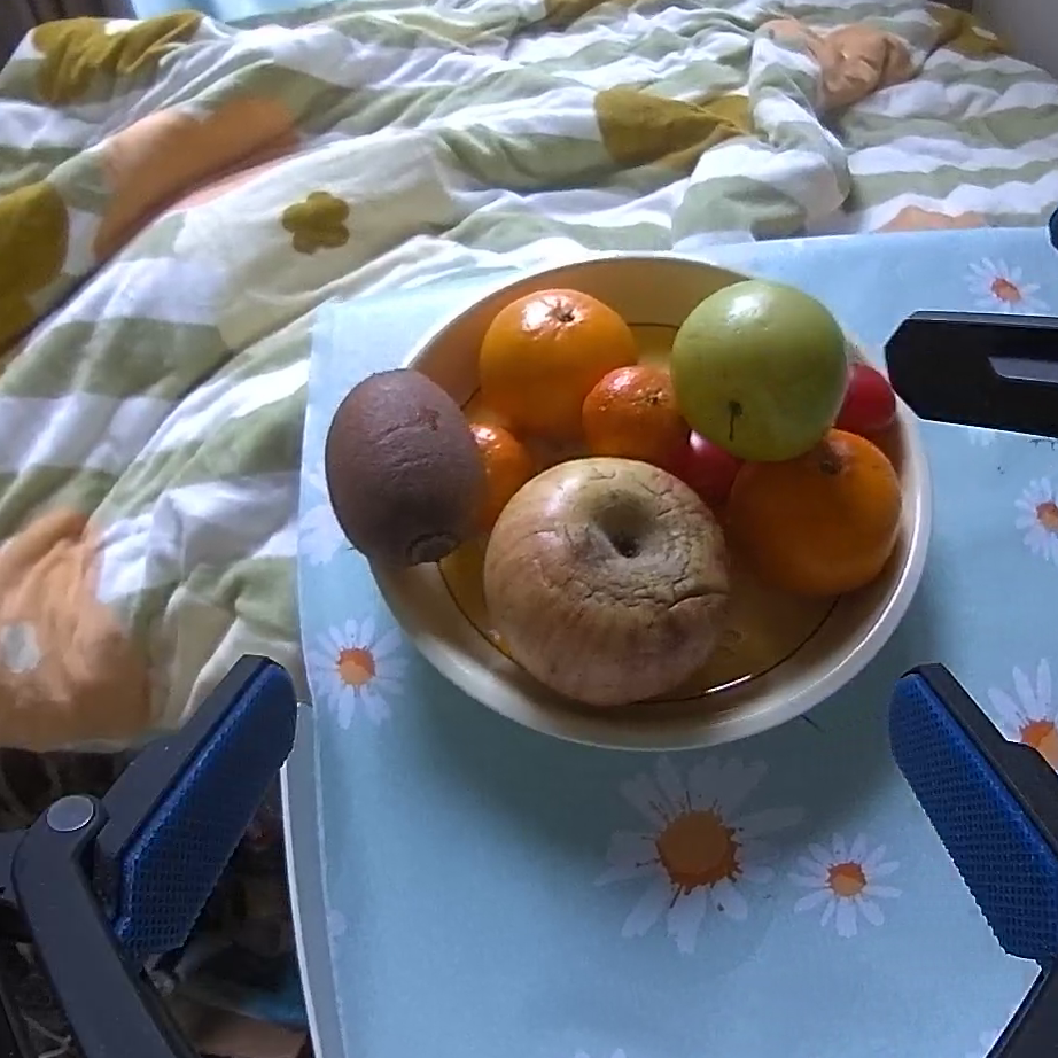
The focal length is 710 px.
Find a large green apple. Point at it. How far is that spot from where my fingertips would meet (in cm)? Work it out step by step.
Where the fingertips would meet: pixel (594, 646), depth ≈ 13.1 cm
Large green apple: pixel (759, 370), depth ≈ 19.0 cm
Forward = object depth - fingertip depth = 19.0 - 13.1 = 5.9 cm
Right of the fingertips ≈ 4.5 cm
Down from the fingertips ≈ -6.0 cm
Distance = √(forward² + right² + down²) = √(5.9² + 4.5² + (-6.0)²) = 9.5 cm
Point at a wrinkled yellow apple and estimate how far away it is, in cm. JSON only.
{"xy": [607, 582], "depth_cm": 17.5}
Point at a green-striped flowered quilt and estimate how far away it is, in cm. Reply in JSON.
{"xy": [257, 197], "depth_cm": 59.1}
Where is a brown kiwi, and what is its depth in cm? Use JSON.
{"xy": [403, 450], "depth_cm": 19.9}
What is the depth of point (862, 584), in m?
0.21
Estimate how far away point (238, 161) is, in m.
0.65
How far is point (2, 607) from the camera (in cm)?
42.4
